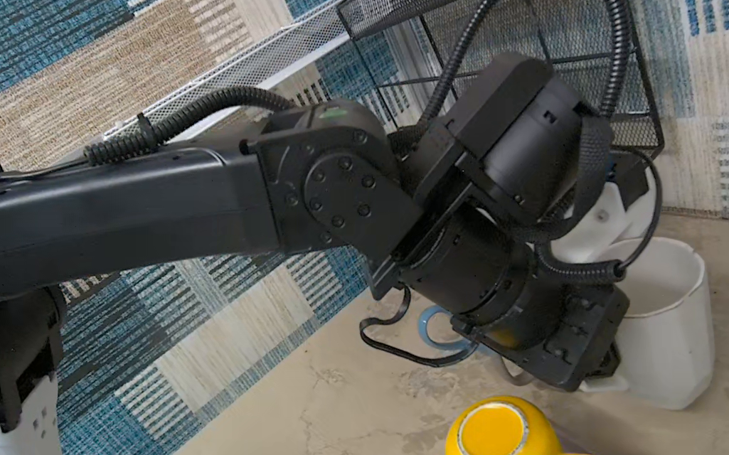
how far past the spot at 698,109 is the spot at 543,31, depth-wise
Around 94 millimeters.

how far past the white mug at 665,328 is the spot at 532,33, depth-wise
Around 330 millimeters.

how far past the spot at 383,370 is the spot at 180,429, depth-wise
Around 138 millimeters.

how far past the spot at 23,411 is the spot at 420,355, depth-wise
Around 315 millimeters.

